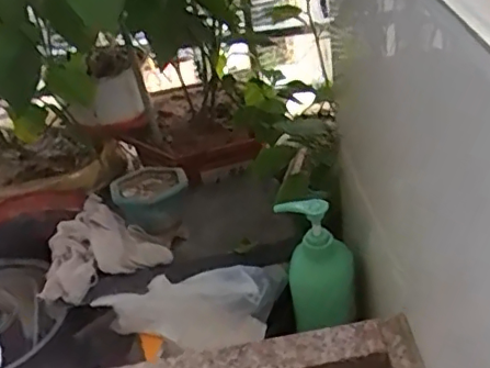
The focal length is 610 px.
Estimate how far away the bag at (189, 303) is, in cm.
69.0
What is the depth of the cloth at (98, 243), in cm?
74.7
